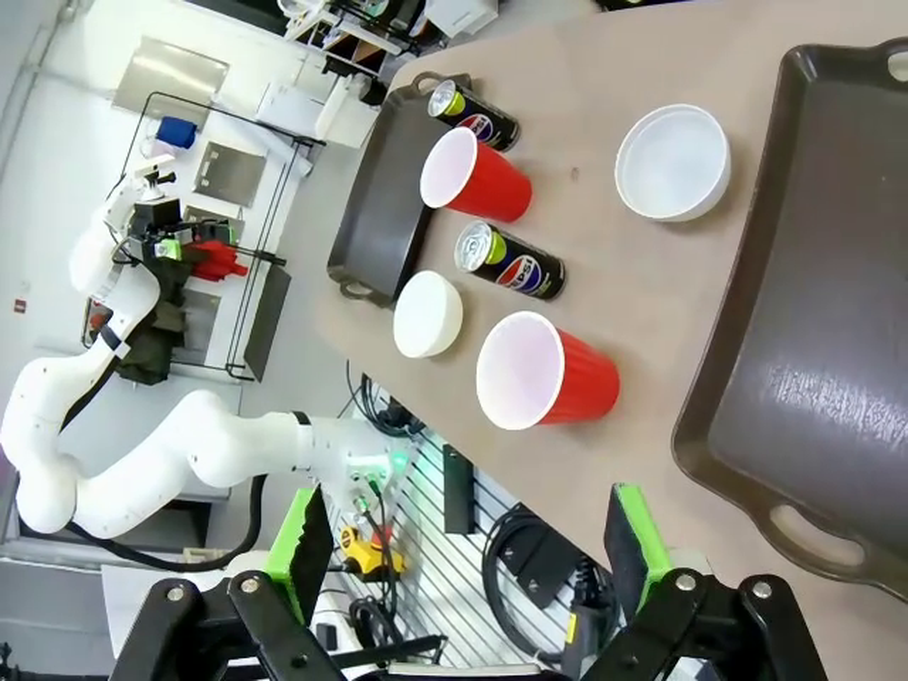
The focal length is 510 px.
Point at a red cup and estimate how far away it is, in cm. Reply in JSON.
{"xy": [468, 178], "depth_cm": 52.3}
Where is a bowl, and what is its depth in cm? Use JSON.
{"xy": [430, 305], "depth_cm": 64.1}
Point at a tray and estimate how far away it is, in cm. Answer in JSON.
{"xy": [792, 422], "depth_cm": 32.8}
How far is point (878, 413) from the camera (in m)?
0.274
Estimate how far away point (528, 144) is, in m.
0.615
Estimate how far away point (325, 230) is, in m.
3.302
